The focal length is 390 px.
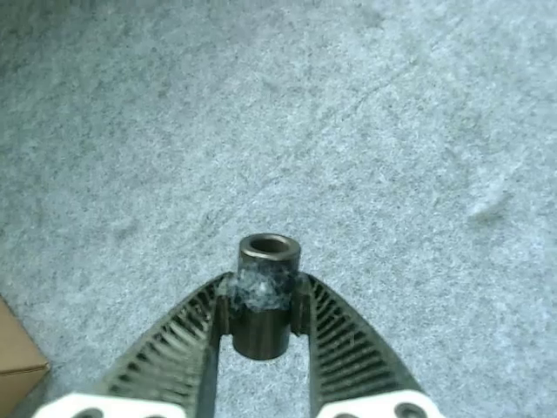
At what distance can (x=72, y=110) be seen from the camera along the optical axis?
275 millimetres

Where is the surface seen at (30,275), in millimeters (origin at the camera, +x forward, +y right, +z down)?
(248, -163, 42)

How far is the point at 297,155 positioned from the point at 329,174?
0.023m

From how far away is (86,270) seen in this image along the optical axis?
240mm

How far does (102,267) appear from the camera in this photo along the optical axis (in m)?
0.238

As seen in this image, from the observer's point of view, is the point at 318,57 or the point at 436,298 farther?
the point at 318,57

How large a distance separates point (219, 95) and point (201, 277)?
11.6 centimetres

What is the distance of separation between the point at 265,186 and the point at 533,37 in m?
0.173

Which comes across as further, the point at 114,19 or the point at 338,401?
the point at 114,19

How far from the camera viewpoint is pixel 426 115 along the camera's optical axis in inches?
8.73

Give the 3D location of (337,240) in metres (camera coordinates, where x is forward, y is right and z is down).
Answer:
(0.214, 0.027, 0.017)

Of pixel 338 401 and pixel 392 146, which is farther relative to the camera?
pixel 392 146

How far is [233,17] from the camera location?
0.267 meters

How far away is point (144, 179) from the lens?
248mm

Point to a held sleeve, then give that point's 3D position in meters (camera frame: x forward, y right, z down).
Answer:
(260,335), at (0.113, -0.008, 0.036)

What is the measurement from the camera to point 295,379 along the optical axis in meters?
0.201

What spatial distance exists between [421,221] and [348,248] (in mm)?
41

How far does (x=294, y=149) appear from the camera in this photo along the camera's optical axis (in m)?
0.233
